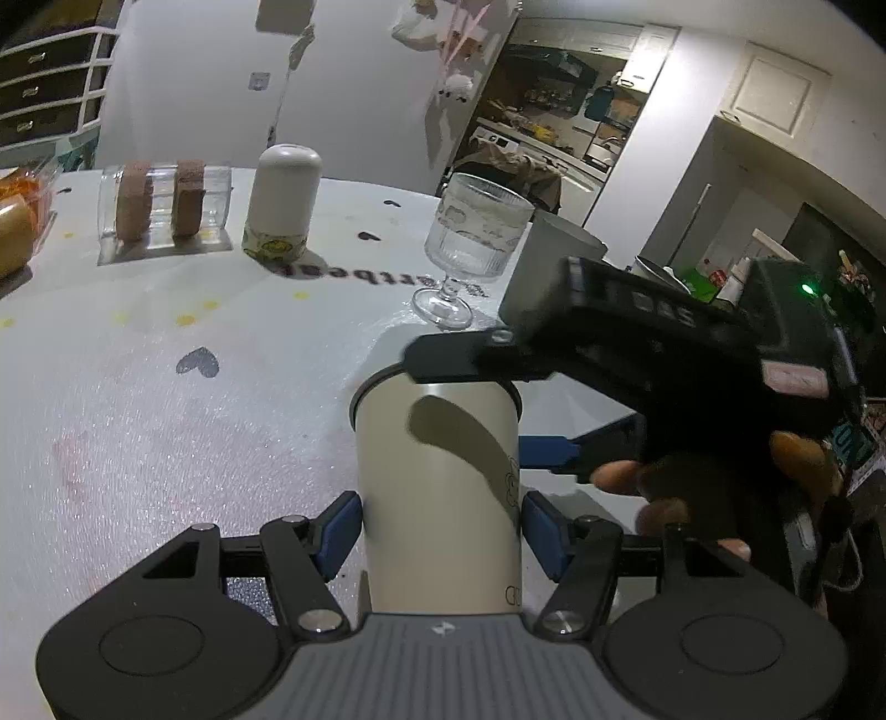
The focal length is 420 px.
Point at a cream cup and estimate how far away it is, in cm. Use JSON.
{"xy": [437, 487], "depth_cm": 12.1}
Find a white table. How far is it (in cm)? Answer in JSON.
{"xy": [166, 443], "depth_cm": 17.7}
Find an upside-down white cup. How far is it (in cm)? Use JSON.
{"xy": [282, 205], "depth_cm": 30.9}
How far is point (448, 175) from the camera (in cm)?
124.3
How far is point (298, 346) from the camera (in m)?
0.267
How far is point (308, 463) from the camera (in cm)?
20.5
